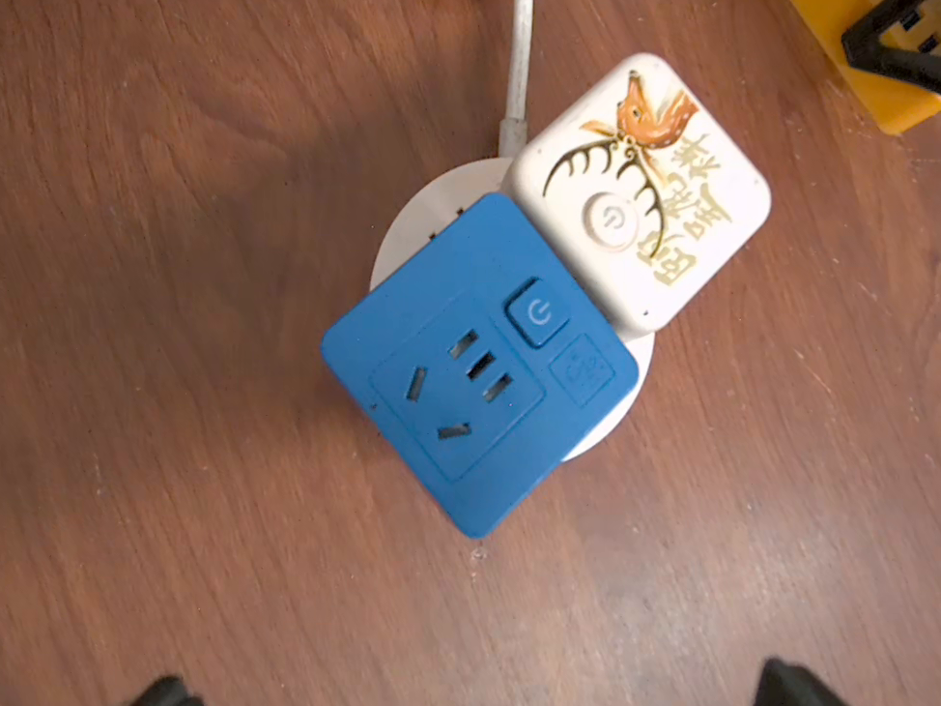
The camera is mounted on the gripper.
1. Is the blue cube plug @ (x=477, y=368) positioned less than 200 mm from the arm's fingertips? Yes or no?
yes
2. Is the cream cube plug @ (x=642, y=191) positioned less than 60 mm from the arm's fingertips? Yes or no?
no
